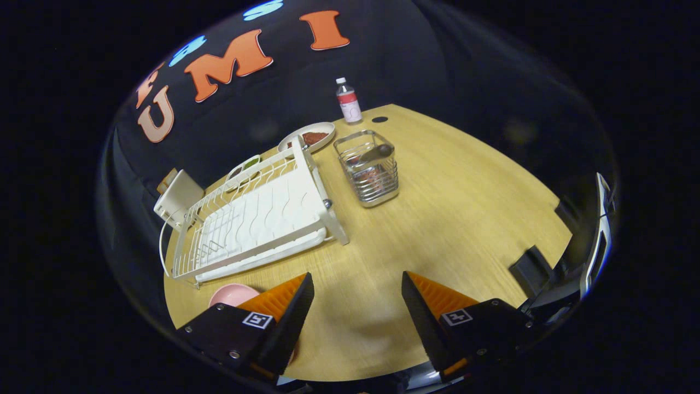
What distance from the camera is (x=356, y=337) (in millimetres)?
153

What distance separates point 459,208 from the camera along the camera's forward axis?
23.4cm

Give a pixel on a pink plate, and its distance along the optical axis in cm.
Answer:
(232,293), 21.6 cm

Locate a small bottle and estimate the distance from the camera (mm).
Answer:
(348, 101), 460 mm

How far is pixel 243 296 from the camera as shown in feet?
0.694

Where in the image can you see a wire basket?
(369, 169)

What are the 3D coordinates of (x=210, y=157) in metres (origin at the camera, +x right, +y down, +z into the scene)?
(-0.641, -0.236, 0.576)

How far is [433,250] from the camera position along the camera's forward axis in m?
0.206

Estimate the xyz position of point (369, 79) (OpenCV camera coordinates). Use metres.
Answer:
(0.062, -0.583, 0.554)

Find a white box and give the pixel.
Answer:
(178, 200)

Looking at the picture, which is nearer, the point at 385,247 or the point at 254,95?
the point at 385,247

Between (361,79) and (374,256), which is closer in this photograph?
(374,256)

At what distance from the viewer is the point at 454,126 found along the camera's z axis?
73.8 centimetres

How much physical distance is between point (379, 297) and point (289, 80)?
758 mm

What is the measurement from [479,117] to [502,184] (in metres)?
0.640

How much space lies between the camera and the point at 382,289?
0.191 meters

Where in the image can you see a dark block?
(529,268)

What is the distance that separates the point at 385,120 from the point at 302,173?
448 millimetres

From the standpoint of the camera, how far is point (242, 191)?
0.434 metres

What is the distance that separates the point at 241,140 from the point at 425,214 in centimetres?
73.6

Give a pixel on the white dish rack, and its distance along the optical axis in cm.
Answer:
(257,219), 34.3 cm

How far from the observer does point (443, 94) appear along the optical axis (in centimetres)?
61.2

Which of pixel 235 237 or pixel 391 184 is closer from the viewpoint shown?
pixel 391 184
